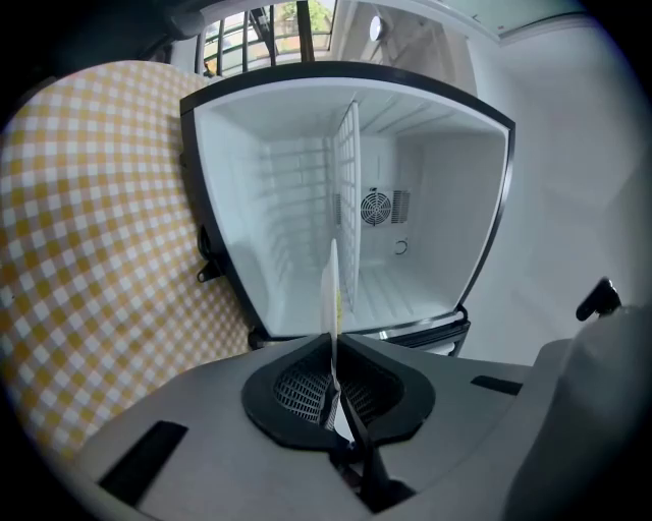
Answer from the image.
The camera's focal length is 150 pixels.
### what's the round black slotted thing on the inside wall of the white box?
a fan or vent grille

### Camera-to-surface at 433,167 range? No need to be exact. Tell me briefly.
Roughly 28 cm.

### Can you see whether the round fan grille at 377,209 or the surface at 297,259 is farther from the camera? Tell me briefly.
The more distant is the surface at 297,259.

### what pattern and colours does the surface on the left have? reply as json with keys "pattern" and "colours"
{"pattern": "checked", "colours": ["yellow", "white"]}

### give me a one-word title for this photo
cooler

